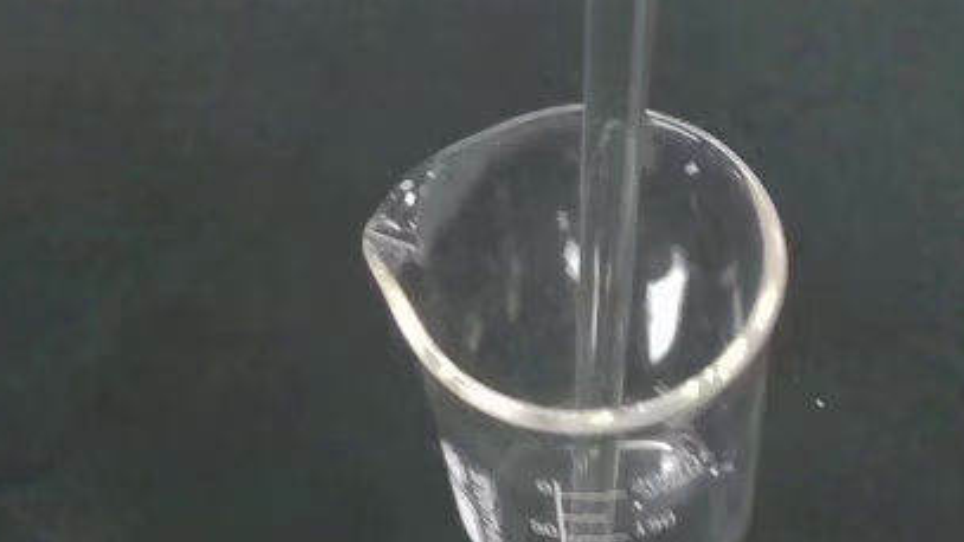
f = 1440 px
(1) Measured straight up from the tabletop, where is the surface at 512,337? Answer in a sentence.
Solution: It's 48 mm up.
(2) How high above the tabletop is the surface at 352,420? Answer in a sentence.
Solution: It's 0 mm up.
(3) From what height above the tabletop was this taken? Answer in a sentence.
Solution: The camera is at 296 mm.
